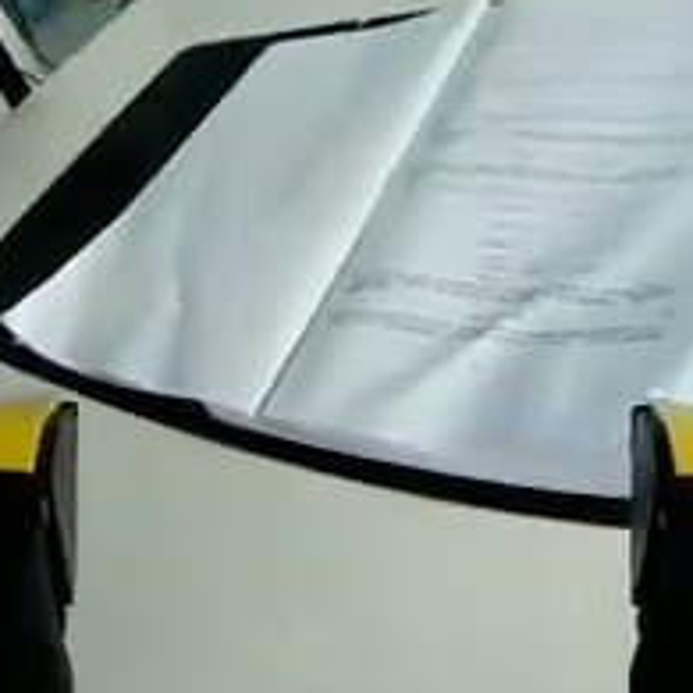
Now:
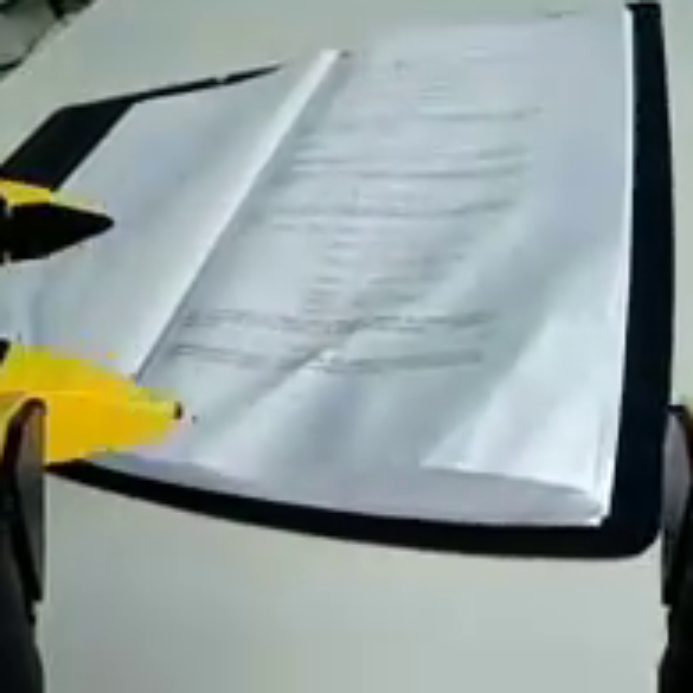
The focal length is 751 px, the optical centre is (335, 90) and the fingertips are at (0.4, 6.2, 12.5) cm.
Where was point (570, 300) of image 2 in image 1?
out of view
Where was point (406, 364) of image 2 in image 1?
[590, 337]
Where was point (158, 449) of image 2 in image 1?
[333, 418]
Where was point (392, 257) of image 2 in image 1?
[566, 224]
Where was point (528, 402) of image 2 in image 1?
out of view
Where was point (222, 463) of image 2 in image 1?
[403, 435]
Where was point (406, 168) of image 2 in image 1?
[573, 130]
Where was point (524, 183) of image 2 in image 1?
out of view
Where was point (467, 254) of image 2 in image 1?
[643, 223]
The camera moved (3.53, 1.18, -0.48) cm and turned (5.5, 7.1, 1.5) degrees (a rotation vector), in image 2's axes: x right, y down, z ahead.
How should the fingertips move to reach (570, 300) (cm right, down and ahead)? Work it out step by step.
Same point in image 1: out of view, so can't triangulate
Depth by eye ≈ 22.9 cm
Right of the camera ≈ 7.6 cm
Down from the camera ≈ 6.8 cm
From the fingertips = (right, down, depth) - fingertips = (7.6, 6.8, 22.9) - (0.4, 6.2, 12.5) = (7.2, 0.6, 10.4) cm
Between the fingers? no
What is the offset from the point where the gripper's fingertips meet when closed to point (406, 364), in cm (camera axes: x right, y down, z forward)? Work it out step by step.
Same point in image 1: (590, 337)
Lens distortion: too large to triangulate
Depth by eye ≈ 23.4 cm
Right of the camera ≈ 2.3 cm
Down from the camera ≈ 9.0 cm
From the fingertips = (right, down, depth) - fingertips = (2.3, 9.0, 23.4) - (0.4, 6.2, 12.5) = (1.9, 2.8, 10.9) cm
Between the fingers? no
